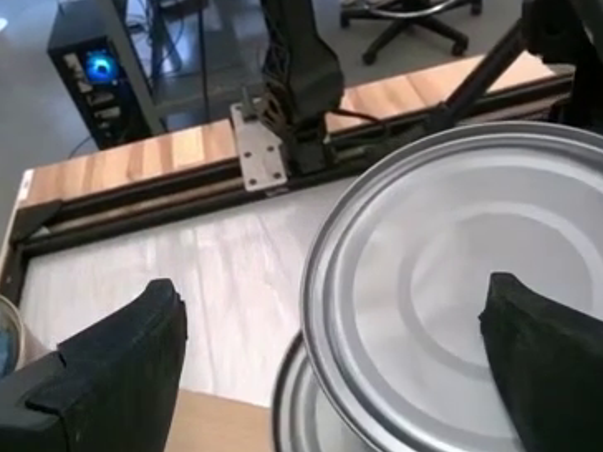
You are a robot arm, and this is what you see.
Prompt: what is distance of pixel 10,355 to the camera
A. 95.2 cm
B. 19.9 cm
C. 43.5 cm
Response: B.

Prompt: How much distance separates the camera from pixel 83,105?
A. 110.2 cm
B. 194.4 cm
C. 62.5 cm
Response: B.

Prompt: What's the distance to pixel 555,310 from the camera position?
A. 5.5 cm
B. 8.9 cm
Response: B.

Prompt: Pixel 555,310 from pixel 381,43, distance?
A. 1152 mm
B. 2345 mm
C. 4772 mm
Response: B.

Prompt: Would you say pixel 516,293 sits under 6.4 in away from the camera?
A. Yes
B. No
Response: A.

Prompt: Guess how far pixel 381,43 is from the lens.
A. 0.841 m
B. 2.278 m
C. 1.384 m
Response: B.

